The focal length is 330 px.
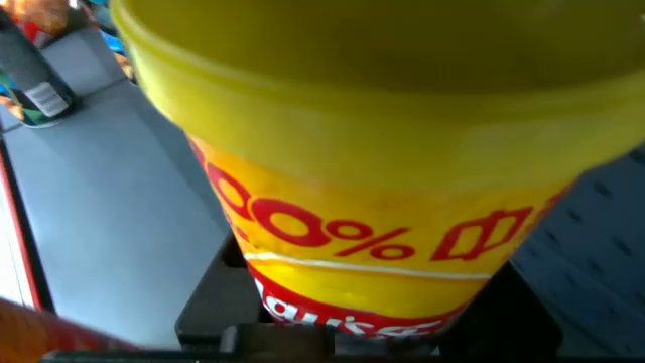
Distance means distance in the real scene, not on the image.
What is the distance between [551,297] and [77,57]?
633 mm

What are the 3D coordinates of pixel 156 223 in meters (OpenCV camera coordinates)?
(-0.149, 0.034, 0.297)

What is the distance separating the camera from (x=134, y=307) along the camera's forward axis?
0.252m

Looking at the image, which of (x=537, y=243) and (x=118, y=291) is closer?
(x=537, y=243)

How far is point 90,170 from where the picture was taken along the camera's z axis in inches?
13.43

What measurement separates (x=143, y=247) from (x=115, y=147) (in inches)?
5.62

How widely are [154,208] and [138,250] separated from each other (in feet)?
0.141

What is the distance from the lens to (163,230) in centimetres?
29.2

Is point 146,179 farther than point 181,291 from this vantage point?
Yes

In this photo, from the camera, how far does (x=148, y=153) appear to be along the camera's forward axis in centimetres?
35.2

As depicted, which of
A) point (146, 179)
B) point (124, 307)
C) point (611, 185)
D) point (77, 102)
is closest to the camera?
point (611, 185)

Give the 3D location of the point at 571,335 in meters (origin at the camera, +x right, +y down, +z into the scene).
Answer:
(0.168, 0.101, 0.226)

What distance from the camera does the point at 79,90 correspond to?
0.430 meters

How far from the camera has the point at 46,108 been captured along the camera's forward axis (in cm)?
37.8

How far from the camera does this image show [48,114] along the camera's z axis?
0.383 m

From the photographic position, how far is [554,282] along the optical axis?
220mm

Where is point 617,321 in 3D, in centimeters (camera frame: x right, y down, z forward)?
(17.4, 8.0, 19.9)

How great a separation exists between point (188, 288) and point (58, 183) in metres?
0.197

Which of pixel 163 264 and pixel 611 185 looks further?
pixel 163 264

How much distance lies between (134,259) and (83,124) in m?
0.214

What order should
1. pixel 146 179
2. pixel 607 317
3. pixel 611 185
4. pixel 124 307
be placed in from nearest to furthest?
pixel 611 185, pixel 607 317, pixel 124 307, pixel 146 179

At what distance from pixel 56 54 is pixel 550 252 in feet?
2.141

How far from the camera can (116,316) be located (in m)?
0.249
